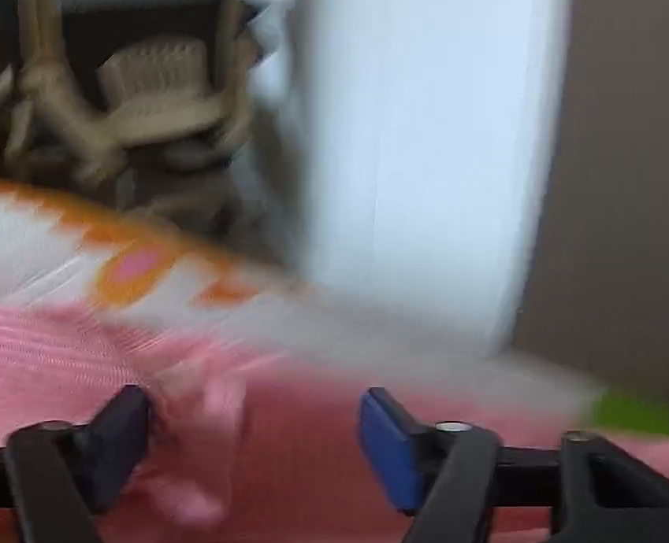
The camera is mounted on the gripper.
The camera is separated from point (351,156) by 39.7 in.
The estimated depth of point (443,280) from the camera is 30.4 in.
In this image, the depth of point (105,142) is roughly 38.0 in.
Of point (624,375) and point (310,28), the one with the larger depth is point (310,28).
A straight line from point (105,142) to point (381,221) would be 19.7 in long.
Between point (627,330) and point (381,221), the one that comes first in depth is point (627,330).
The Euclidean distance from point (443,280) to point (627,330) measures 10.8 in.
